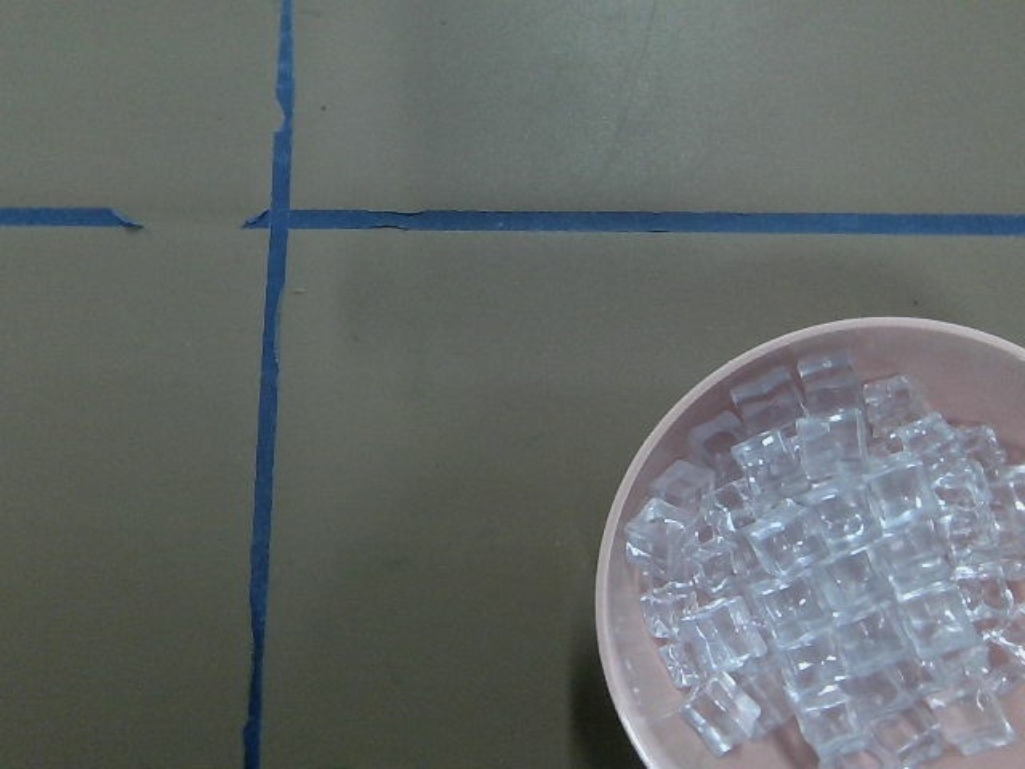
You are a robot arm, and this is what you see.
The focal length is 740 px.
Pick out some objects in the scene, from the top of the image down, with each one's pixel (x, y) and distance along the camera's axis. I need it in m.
blue tape strip: [28, 217]; 0.392 m
blue tape strip: [277, 218]; 0.381 m
blue tape strip: [430, 220]; 0.375 m
pink bowl: [966, 374]; 0.284 m
clear plastic cube: [769, 401]; 0.304 m
clear plastic cube: [891, 402]; 0.305 m
clear plastic cube: [833, 444]; 0.292 m
clear plastic cube: [771, 467]; 0.296 m
clear plastic cube: [683, 484]; 0.316 m
clear plastic cube: [900, 489]; 0.291 m
clear plastic cube: [843, 513]; 0.293 m
clear plastic cube: [787, 539]; 0.297 m
clear plastic cube: [851, 583]; 0.295 m
clear plastic cube: [793, 609]; 0.298 m
clear plastic cube: [936, 620]; 0.295 m
clear plastic cube: [872, 640]; 0.295 m
clear plastic cube: [811, 664]; 0.297 m
clear plastic cube: [724, 716]; 0.306 m
clear plastic cube: [974, 721]; 0.296 m
clear plastic cube: [910, 737]; 0.299 m

